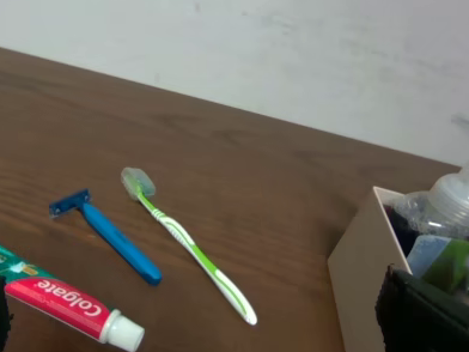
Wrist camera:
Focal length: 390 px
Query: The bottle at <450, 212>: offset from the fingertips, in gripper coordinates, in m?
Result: The TCP reaches the bottle at <450, 212> after a tool-frame translation of 0.188 m to the right, 0.085 m down and 0.158 m forward.
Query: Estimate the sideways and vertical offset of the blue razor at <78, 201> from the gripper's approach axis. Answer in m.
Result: The alignment correction needed for the blue razor at <78, 201> in the tool frame is 0.095 m to the left and 0.116 m down.
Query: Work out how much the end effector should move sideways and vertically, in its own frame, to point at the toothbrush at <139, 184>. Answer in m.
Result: You'd move 0.045 m to the left and 0.120 m down.
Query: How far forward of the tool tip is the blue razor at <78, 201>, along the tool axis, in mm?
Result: Looks like 220 mm.
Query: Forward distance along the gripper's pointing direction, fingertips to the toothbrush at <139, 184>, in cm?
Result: 25.6 cm in the pointing direction.
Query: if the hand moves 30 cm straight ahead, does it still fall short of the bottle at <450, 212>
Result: Nope
